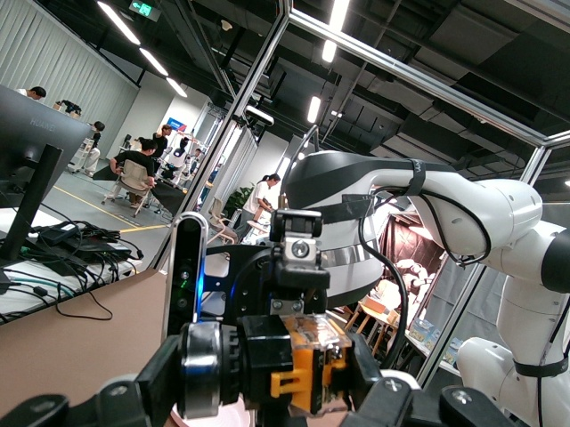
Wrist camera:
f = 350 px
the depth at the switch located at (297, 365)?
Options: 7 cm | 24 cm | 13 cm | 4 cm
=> 13 cm
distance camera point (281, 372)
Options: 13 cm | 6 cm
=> 13 cm
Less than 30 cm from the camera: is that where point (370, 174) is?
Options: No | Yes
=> No
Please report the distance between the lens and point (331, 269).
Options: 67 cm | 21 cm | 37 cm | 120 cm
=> 37 cm
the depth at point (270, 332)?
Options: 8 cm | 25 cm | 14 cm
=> 14 cm
